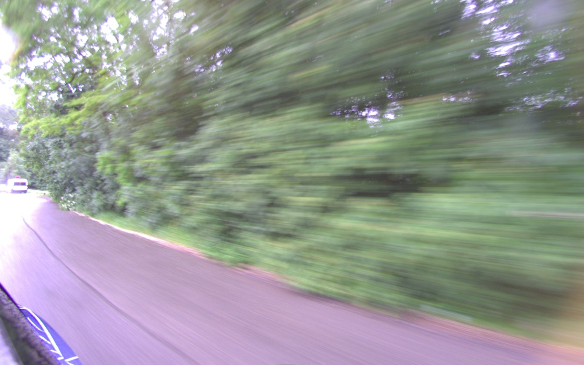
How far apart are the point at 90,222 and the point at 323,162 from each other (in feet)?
43.4

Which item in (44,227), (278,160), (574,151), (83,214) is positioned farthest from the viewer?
(83,214)

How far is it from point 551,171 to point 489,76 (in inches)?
49.5

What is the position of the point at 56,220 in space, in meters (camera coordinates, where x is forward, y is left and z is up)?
(14.01, 10.68, -1.75)

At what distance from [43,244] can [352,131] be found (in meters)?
8.99

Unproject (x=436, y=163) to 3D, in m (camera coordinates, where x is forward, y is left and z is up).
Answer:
(3.18, -1.56, 0.19)

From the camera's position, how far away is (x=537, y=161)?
8.85 feet

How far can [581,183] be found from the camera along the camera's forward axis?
279cm

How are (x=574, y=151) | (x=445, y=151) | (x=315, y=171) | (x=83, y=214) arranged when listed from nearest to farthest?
1. (x=574, y=151)
2. (x=445, y=151)
3. (x=315, y=171)
4. (x=83, y=214)

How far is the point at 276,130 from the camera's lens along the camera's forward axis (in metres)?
4.14

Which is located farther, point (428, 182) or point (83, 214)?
point (83, 214)

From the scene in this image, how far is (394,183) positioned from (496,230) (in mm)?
2014

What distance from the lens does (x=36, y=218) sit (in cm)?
1528

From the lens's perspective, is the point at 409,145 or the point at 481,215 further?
the point at 409,145

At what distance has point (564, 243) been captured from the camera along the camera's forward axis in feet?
8.71

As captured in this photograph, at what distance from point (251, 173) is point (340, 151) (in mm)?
1748

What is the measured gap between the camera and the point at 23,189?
172 feet

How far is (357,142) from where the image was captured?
344 cm

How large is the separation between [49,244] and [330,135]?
849cm

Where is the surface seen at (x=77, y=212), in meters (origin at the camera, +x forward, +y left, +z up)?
(17.11, 11.82, -1.68)

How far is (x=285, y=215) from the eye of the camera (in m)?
4.62

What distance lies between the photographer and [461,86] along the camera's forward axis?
3.11m

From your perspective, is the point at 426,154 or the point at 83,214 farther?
the point at 83,214
